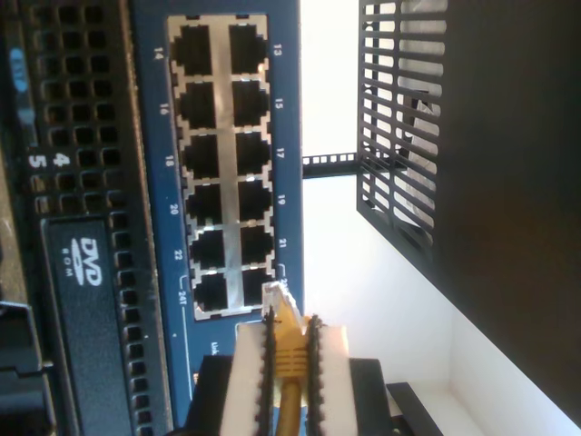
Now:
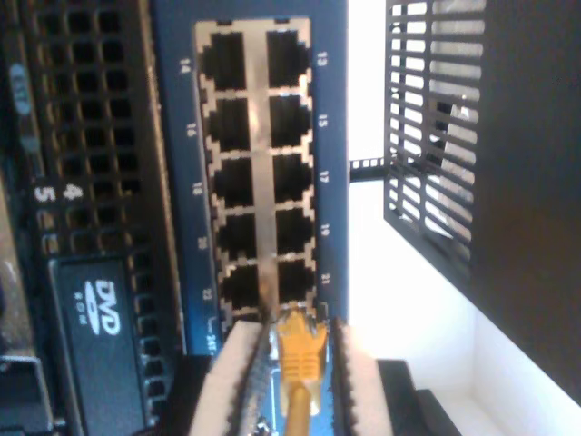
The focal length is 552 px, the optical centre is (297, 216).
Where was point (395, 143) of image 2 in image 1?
[368, 136]
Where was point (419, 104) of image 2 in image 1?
[389, 99]
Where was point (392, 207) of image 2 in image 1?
[365, 198]
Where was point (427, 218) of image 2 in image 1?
[395, 208]
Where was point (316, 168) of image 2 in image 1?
[273, 145]
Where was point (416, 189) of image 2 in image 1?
[386, 180]
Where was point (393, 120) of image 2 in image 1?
[366, 114]
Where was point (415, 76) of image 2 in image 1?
[385, 73]
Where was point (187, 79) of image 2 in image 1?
[160, 64]
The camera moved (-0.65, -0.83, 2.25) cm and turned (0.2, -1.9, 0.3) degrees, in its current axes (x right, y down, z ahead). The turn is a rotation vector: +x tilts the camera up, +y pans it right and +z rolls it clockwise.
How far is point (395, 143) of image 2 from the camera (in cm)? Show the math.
Match in image 1: (368, 136)
Lens distortion: small
Corrected for the turn = (368, 136) rotated by (-0.2, 1.9, -0.3) degrees = (386, 137)
Shift in x = 386 - 395 = -9 px, too small to triangulate
Depth ≈ 59.4 cm
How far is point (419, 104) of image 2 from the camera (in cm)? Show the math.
Match in image 1: (389, 99)
Lens distortion: small
Corrected for the turn = (389, 99) rotated by (-0.2, 1.9, -0.3) degrees = (407, 100)
Shift in x = 407 - 419 = -12 px
Pixels from centre = 407 - 297 = 110 px
Depth = (focal length × move right - pixels from centre × move ahead) / shift = (552 × (-0.65) - 110 × 2.25) / (-12) = (-358.8 - 247.5) / (-12) = -606.3 / (-12) = 50.5 cm
